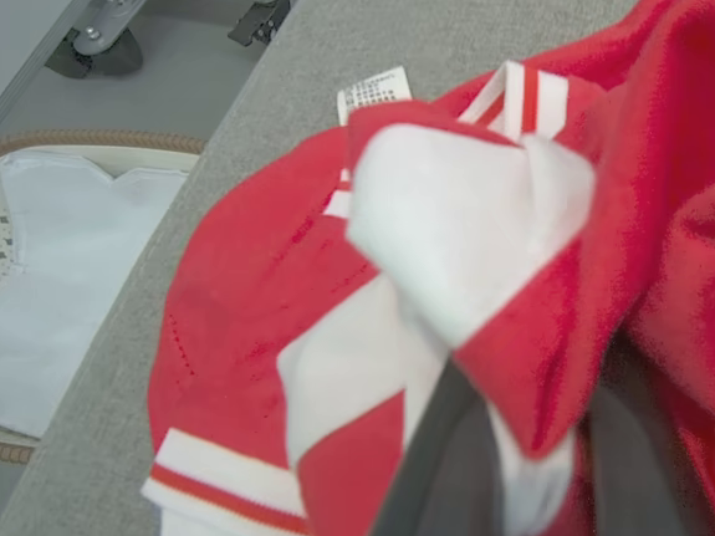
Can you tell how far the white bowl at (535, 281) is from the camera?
can't see any white bowl
Which has more distance from the camera: the white cloth at (44, 284) or the spot at pixel (571, 10)?
the white cloth at (44, 284)
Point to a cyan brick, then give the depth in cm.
no cyan brick in this image
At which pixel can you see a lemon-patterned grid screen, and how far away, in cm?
not in view
Distance of the spot at pixel (174, 501) from the lens?
15.7 cm
